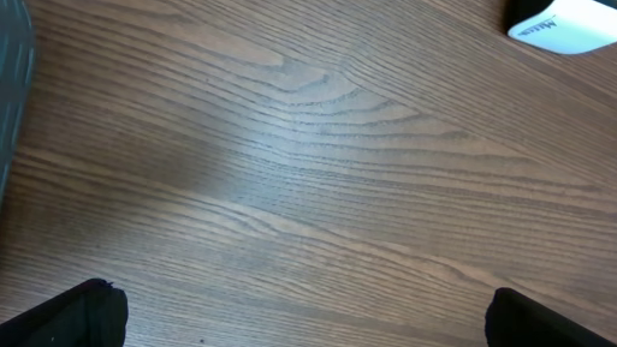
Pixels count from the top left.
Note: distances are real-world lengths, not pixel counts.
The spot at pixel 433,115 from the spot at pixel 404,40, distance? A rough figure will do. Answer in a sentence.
My estimate is 72 millimetres.
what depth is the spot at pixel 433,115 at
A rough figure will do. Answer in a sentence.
The camera is 352 millimetres from the spot at pixel 433,115.
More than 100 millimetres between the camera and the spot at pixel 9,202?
yes
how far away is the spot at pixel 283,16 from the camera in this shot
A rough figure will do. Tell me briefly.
Somewhere near 300 millimetres.
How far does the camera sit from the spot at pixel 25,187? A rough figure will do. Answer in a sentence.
It's 265 millimetres away.
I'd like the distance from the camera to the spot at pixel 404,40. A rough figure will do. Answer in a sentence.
The spot at pixel 404,40 sits about 333 millimetres away.
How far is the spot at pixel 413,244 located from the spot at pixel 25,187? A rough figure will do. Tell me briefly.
Around 314 millimetres, point to point.
